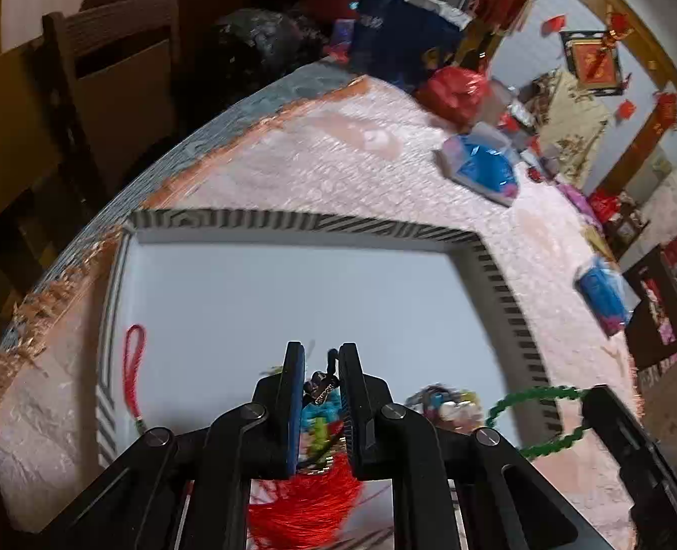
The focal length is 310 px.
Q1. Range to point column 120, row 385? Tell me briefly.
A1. From the lens, point column 120, row 385 is about 14.0 cm away.

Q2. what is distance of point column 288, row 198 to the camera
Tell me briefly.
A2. From the lens, point column 288, row 198 is about 29.4 cm away.

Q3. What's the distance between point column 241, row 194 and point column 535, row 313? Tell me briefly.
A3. Measured in 3D, the distance from point column 241, row 194 to point column 535, row 313 is 36.7 cm.

